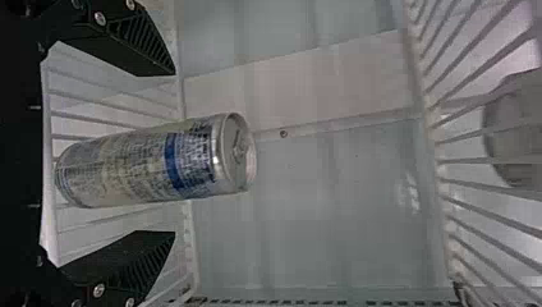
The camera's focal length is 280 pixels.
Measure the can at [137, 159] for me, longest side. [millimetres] Approximately 139 millimetres.
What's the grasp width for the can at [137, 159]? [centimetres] Approximately 5.0 centimetres.
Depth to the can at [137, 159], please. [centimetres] Approximately 17.1 centimetres.
